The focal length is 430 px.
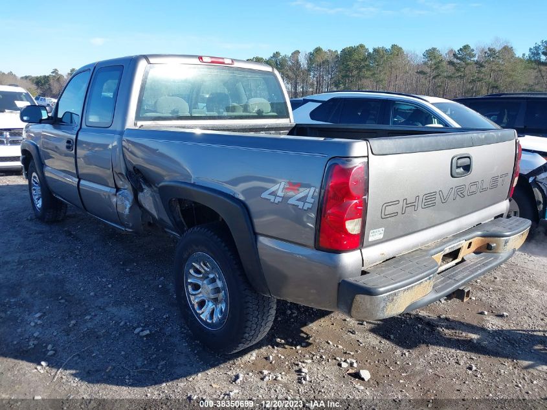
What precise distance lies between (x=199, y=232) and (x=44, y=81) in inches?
3259

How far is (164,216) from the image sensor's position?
11.4ft

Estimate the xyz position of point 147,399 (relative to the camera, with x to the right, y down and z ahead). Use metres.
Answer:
(-0.75, 1.16, 2.57)

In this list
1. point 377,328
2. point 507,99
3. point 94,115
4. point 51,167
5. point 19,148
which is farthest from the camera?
point 19,148

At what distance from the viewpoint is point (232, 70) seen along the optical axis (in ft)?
14.6

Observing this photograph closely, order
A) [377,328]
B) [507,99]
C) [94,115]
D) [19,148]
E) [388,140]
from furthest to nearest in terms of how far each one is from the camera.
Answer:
[19,148] → [507,99] → [94,115] → [377,328] → [388,140]

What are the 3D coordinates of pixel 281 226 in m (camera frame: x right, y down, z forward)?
(0.04, 0.12, 2.38)

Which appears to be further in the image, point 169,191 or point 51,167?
point 51,167

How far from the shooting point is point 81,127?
4.35 metres

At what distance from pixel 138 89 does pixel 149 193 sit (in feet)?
3.04

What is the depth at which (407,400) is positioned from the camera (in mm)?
2557

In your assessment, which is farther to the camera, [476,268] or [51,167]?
[51,167]

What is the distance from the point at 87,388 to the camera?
2.67 metres

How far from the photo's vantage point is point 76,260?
4664mm

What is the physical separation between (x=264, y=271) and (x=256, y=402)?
0.77 m

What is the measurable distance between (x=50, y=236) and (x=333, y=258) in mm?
4498

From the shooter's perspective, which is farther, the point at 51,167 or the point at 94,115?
the point at 51,167

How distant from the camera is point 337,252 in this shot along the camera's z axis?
2238 millimetres

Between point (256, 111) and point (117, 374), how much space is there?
2907mm

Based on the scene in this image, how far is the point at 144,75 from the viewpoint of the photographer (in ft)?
12.4

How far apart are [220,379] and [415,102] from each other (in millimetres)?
5297

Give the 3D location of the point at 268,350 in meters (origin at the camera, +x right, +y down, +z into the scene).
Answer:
(-0.03, 1.04, 3.08)

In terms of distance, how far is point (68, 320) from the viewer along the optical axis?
11.3 feet
